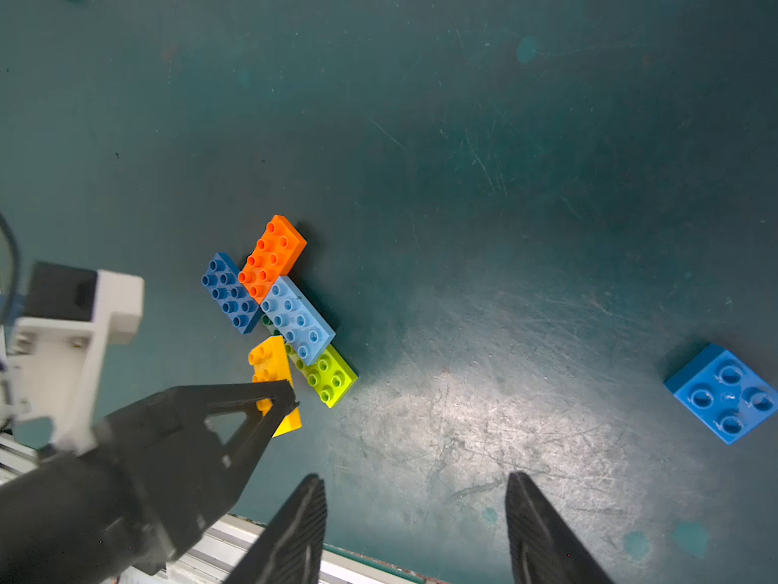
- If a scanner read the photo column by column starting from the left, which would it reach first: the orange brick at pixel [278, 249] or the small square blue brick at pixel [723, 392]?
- the orange brick
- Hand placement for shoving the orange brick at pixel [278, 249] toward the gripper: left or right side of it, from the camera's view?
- left
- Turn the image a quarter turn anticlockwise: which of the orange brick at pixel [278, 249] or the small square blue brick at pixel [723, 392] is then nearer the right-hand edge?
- the small square blue brick
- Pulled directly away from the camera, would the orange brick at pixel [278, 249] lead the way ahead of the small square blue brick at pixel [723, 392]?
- yes
